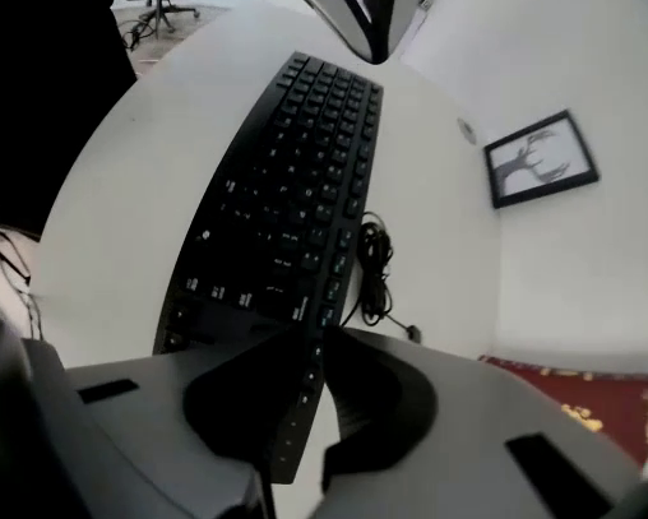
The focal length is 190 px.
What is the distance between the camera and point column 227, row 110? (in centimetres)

12.9

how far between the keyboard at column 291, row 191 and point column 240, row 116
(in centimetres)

9.1

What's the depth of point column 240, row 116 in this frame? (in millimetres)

133

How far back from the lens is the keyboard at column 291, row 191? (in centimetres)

13.2

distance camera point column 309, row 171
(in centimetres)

13.7

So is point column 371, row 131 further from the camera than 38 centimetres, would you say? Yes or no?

no

